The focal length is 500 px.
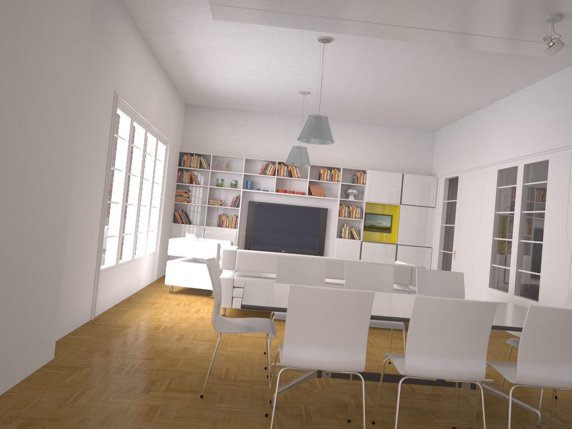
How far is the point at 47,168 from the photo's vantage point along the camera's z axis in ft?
11.6

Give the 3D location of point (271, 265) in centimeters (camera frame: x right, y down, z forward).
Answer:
(-19, 77, 623)

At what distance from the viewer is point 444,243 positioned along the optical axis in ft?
32.9

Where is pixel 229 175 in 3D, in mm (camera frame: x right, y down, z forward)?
(-1171, -605, 10330)

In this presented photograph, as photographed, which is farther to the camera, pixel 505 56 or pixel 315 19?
pixel 505 56

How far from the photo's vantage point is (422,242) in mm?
10230

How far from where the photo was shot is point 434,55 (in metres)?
6.19

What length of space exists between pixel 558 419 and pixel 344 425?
1.70 metres

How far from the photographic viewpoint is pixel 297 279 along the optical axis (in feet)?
15.5

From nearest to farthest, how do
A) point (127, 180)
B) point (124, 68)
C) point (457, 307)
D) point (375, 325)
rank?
point (457, 307) < point (375, 325) < point (124, 68) < point (127, 180)

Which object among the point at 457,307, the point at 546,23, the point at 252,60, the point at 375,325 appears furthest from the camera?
the point at 252,60

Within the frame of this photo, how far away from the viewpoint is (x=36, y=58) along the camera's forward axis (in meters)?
3.20

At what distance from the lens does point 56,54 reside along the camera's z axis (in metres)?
3.48

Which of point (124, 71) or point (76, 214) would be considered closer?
point (76, 214)

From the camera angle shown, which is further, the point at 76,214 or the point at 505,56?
the point at 505,56

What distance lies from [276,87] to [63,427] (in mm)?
6568

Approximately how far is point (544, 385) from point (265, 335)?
3123mm

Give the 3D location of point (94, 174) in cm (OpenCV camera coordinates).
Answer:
(-196, -31, 506)

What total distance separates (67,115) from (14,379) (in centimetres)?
192

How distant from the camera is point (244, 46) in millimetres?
6510

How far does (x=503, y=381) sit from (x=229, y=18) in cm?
430

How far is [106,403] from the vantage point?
318cm

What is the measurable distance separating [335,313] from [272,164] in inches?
307
